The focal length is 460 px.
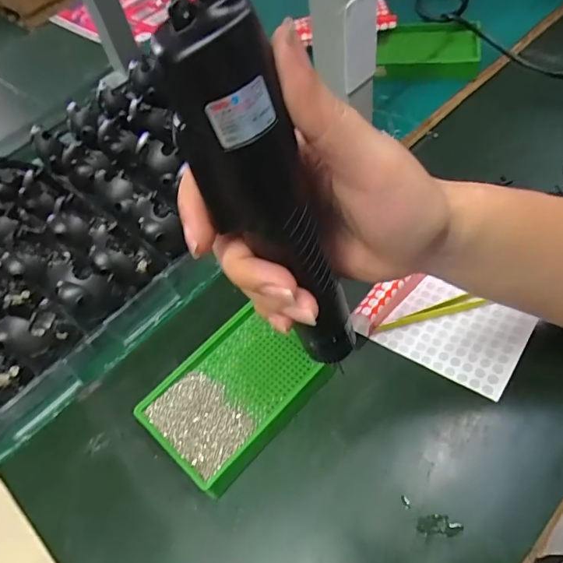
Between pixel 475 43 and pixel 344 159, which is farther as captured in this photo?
pixel 475 43

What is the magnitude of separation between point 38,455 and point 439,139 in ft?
1.703

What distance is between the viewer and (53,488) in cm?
35.6

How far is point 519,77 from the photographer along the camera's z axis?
56.4 cm

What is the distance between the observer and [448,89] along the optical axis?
0.561 metres

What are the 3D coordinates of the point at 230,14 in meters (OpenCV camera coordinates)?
(-0.015, -0.080, 0.142)

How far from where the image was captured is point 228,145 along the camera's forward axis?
16.4cm

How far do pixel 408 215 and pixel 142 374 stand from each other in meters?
0.291

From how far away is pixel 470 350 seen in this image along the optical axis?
374 mm

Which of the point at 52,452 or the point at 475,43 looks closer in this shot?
the point at 52,452

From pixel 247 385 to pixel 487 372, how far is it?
7.52 inches

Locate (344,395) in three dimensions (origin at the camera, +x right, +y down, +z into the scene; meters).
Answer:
(0.052, 0.095, 0.378)

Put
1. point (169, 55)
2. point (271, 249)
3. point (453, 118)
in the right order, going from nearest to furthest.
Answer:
point (169, 55), point (271, 249), point (453, 118)

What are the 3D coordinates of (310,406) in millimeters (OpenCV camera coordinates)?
(24, 104, 374)

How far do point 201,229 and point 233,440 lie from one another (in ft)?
0.656

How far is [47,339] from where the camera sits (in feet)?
1.274

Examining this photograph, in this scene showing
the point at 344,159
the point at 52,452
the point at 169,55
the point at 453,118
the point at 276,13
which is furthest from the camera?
the point at 276,13

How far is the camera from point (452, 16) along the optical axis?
620 millimetres

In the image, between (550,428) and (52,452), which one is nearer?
(550,428)

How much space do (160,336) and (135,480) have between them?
12.6 centimetres

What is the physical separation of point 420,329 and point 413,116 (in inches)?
10.98

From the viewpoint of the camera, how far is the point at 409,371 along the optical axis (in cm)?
37.6

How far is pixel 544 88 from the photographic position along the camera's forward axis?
0.556 m
